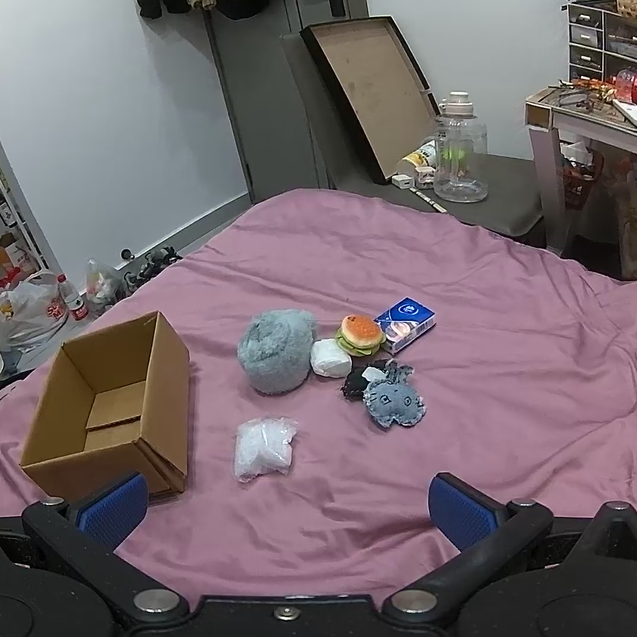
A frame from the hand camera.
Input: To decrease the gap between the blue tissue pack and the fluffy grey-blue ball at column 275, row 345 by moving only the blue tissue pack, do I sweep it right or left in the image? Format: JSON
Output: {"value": "left"}
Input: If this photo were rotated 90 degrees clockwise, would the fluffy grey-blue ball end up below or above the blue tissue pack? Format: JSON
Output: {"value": "above"}
